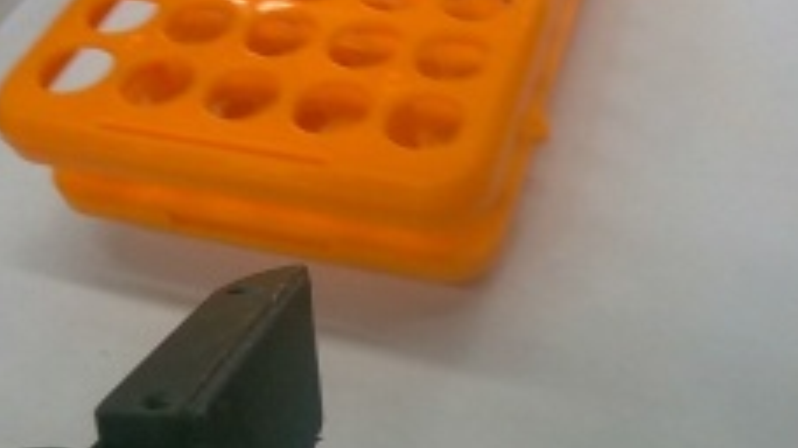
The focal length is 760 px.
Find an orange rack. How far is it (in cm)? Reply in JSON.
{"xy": [313, 61], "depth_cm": 18.2}
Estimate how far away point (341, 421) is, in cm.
18.6
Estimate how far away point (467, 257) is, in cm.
18.7
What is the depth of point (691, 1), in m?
0.27
